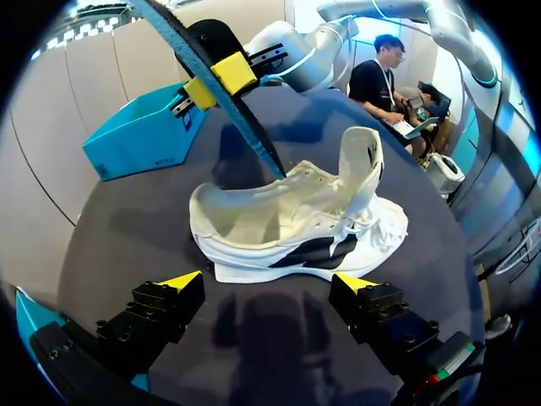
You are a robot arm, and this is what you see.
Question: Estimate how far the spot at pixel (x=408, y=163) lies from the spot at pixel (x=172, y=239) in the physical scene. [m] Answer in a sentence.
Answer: That's roughly 0.582 meters.

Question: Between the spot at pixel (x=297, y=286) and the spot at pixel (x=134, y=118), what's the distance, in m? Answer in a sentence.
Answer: That's roughly 0.759 meters.

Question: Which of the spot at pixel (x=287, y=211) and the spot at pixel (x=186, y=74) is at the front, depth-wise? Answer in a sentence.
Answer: It's the spot at pixel (x=287, y=211).

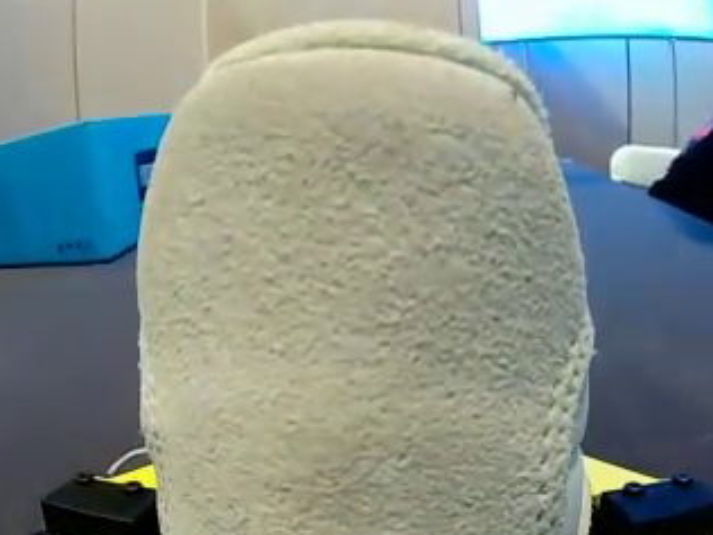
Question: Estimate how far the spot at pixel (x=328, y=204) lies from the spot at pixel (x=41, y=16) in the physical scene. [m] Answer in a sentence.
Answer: That's roughly 2.680 meters.

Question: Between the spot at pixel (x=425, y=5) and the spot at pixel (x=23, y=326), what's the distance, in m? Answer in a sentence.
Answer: That's roughly 2.304 meters.

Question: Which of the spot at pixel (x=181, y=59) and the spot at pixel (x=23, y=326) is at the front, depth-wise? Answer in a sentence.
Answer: It's the spot at pixel (x=23, y=326).

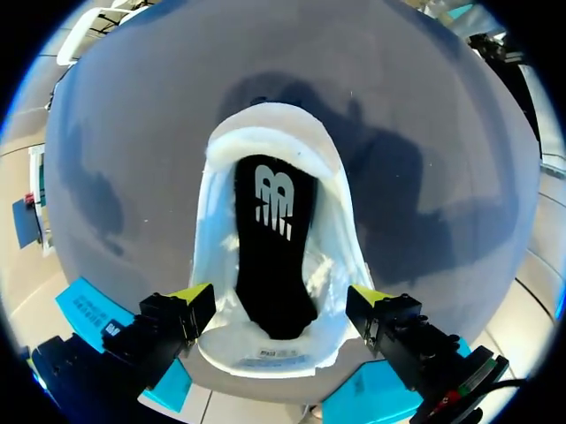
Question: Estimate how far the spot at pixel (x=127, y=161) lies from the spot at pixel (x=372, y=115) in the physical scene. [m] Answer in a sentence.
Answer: That's roughly 0.299 meters.

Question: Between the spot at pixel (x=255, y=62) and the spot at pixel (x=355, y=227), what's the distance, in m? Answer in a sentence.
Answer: That's roughly 0.203 meters.

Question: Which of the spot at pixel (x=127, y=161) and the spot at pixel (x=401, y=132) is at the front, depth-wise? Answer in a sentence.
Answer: It's the spot at pixel (x=401, y=132).

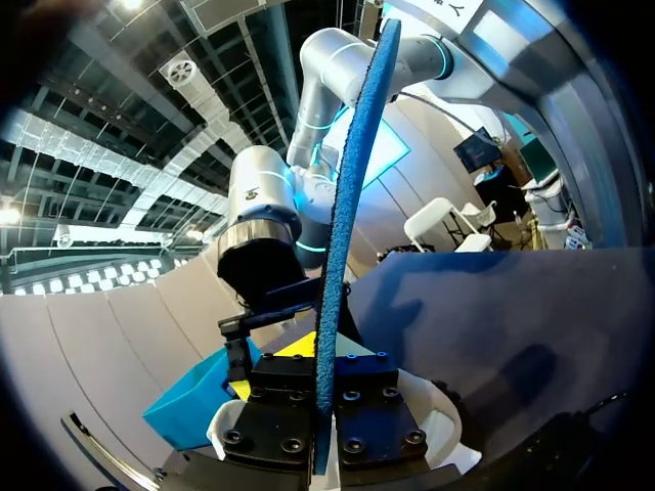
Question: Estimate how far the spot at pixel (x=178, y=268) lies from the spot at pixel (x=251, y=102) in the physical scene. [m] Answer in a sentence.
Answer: That's roughly 4.520 meters.

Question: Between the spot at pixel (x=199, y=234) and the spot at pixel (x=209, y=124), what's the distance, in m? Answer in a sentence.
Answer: That's roughly 4.027 meters.

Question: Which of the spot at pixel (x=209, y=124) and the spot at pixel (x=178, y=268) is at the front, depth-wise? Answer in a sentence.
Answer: It's the spot at pixel (x=178, y=268).

